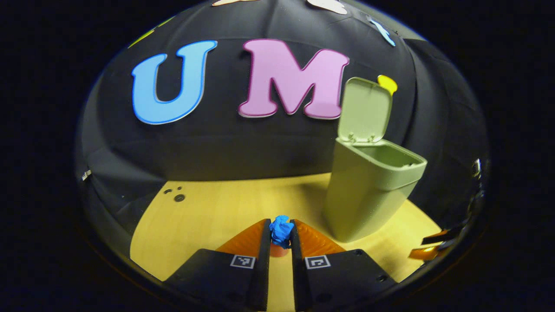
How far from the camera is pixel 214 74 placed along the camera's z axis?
30.6 cm

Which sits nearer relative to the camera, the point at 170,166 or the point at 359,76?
the point at 359,76

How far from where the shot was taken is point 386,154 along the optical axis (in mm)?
341

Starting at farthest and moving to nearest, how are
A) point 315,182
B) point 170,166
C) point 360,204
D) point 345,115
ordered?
point 315,182, point 170,166, point 345,115, point 360,204

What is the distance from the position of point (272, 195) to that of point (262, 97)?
0.403m

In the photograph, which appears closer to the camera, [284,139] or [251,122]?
[251,122]

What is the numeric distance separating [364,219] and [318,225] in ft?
0.641

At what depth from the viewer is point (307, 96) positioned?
398mm

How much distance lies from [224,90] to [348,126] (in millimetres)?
371

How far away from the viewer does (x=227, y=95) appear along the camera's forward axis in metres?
0.355

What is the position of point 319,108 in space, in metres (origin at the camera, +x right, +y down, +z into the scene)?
(0.141, -0.202, 0.427)

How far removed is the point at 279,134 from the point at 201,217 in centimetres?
42.9

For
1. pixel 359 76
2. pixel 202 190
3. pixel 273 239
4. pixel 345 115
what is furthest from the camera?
pixel 202 190

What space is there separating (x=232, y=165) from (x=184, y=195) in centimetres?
26.7

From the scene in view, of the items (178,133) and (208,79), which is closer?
(208,79)

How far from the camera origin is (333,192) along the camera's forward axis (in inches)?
14.11

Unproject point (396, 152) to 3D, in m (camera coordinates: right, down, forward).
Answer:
(0.348, -0.028, 0.296)

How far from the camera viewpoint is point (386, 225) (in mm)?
332

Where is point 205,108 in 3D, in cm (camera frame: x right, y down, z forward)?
(-22.3, -18.6, 36.2)

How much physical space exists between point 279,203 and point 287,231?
1.269 ft

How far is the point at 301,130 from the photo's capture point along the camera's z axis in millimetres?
476

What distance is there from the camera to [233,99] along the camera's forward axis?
0.367 m

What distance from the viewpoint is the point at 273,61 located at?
31.3 centimetres
